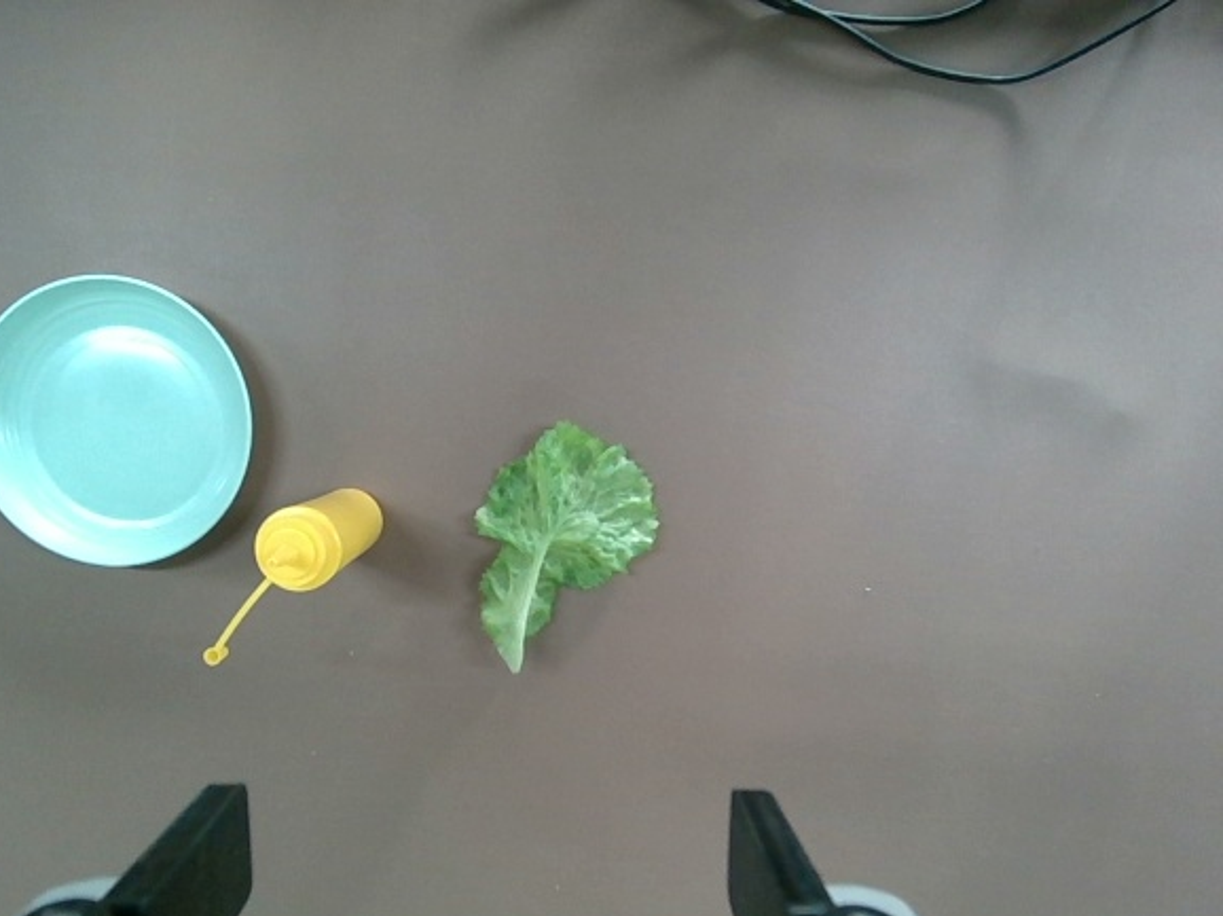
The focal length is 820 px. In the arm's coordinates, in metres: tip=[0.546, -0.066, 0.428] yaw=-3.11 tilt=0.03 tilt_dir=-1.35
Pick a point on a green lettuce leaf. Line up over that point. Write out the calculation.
Green lettuce leaf: at (572, 517)
Going straight down, the gripper lands at: (534, 547)
Error right in the picture ≈ 0.027 m
Error up in the picture ≈ 0.021 m
Picture right, in the arm's axes = (cos(yaw), sin(yaw)) = (cos(-3.11), sin(-3.11)) = (-1.000, -0.032)
Picture up, in the arm's axes = (-sin(yaw), cos(yaw)) = (0.032, -1.000)
Move = error right × picture right + error up × picture up = 0.027 × (-1.000, -0.032) + 0.021 × (0.032, -1.000) = (-0.026, -0.022) m
New position = tip + move = (0.546, -0.066) + (-0.026, -0.022) = (0.520, -0.088) m
Distance to move = √((-0.026)² + (-0.022)²) = 0.034 m
Already lined up (within 0.02 m)? 0.034 ≥ 0.02, so no
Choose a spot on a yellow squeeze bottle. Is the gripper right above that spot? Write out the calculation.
Yellow squeeze bottle: at (307, 540)
Going straight down, the gripper lands at: (534, 547)
Error right in the picture ≈ -0.119 m
Error up in the picture ≈ 0.023 m
Picture right, in the arm's axes = (cos(yaw), sin(yaw)) = (cos(-3.11), sin(-3.11)) = (-1.000, -0.032)
Picture up, in the arm's axes = (-sin(yaw), cos(yaw)) = (0.032, -1.000)
Move = error right × picture right + error up × picture up = -0.119 × (-1.000, -0.032) + 0.023 × (0.032, -1.000) = (0.120, -0.019) m
New position = tip + move = (0.546, -0.066) + (0.120, -0.019) = (0.666, -0.085) m
Distance to move = √(0.120² + (-0.019)²) = 0.121 m
Lined up (within 0.02 m)? 0.121 ≥ 0.02, so no
